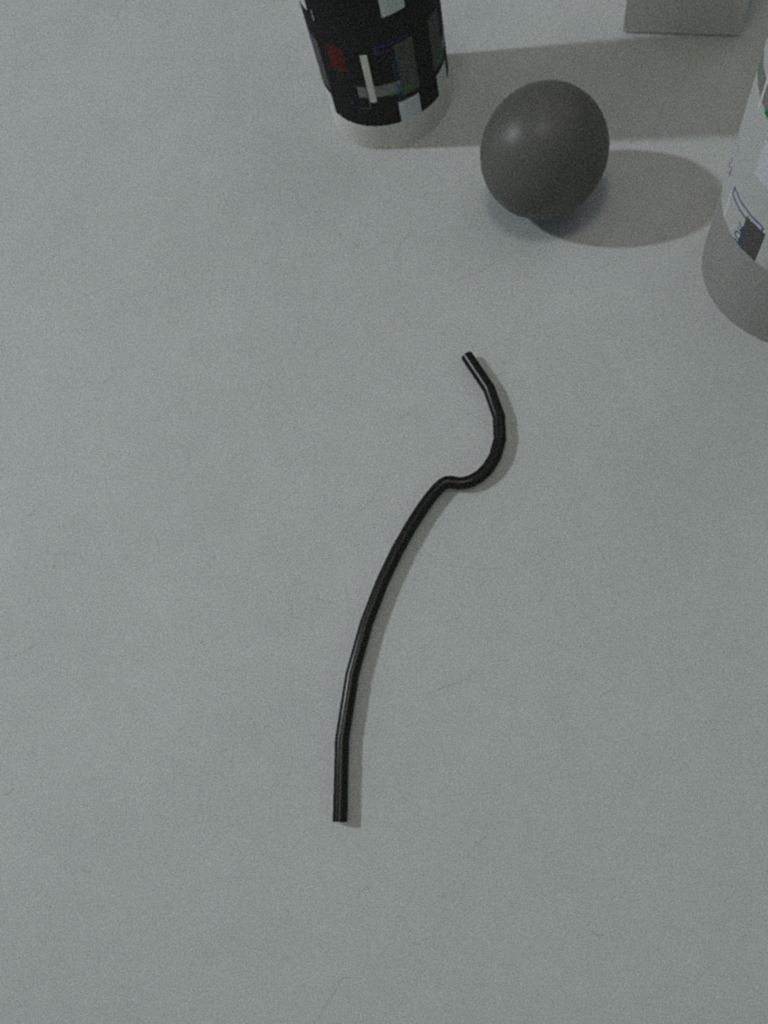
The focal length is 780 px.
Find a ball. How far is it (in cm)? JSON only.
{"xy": [544, 149], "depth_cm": 32.2}
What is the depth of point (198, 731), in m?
0.312
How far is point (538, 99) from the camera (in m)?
0.322
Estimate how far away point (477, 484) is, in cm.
32.5
